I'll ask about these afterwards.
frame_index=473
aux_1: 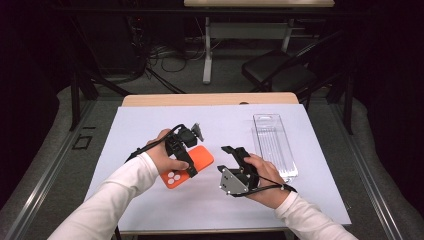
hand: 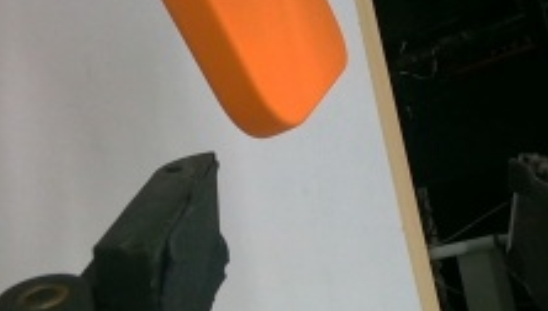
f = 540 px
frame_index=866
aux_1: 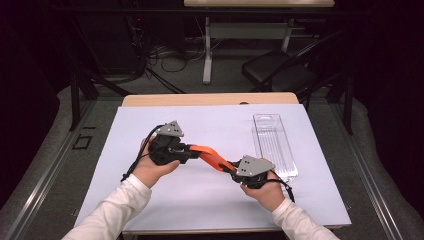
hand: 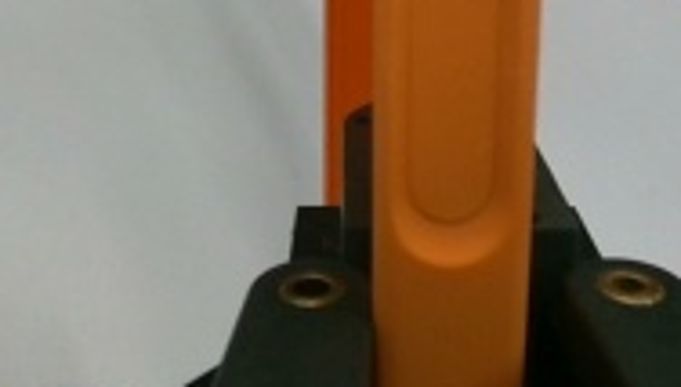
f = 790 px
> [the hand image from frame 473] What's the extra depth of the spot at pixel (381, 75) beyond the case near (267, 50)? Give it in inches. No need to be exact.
18
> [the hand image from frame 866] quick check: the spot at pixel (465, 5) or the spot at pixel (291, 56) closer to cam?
spot at pixel (465, 5)
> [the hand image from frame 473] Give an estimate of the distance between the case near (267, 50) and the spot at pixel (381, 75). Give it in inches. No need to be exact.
18
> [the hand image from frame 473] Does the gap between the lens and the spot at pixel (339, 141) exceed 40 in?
No
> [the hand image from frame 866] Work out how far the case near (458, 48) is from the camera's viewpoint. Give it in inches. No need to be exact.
2
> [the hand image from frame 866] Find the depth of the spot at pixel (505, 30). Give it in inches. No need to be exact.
2
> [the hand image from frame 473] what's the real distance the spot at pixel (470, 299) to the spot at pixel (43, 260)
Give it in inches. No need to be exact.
65
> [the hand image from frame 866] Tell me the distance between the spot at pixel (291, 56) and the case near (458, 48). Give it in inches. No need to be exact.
9
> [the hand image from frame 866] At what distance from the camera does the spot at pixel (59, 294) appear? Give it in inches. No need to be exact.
8
